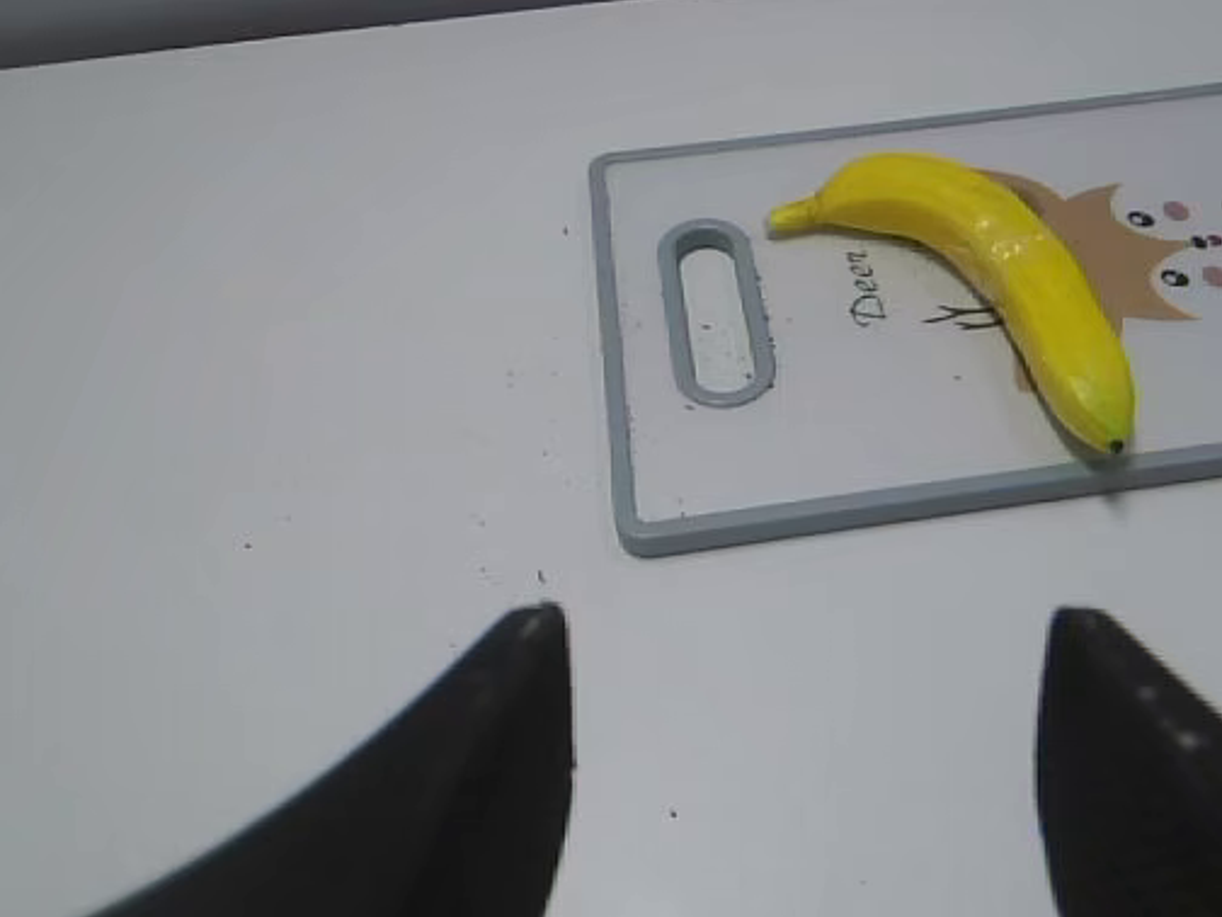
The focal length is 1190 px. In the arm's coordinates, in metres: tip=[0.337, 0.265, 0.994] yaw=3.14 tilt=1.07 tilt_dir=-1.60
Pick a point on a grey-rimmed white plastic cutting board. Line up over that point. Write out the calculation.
Grey-rimmed white plastic cutting board: at (638, 352)
Going straight down, the gripper lands: below the image
Gap right in the image ≈ -0.050 m
Gap up in the image ≈ 0.270 m
Image right, in the arm's axes = (cos(yaw), sin(yaw)) = (cos(3.14), sin(3.14)) = (-1.000, 0.002)
Image up, in the arm's axes = (-sin(yaw), cos(yaw)) = (-0.002, -1.000)
Move = gap right × image right + gap up × image up = -0.050 × (-1.000, 0.002) + 0.270 × (-0.002, -1.000) = (0.049, -0.270) m
Goal = tip + move = (0.337, 0.265) + (0.049, -0.270) = (0.386, -0.005) m
Length of the move = √(0.049² + (-0.270)²) = 0.274 m
Lined up already (within 0.02 m)? 0.274 ≥ 0.02, so no
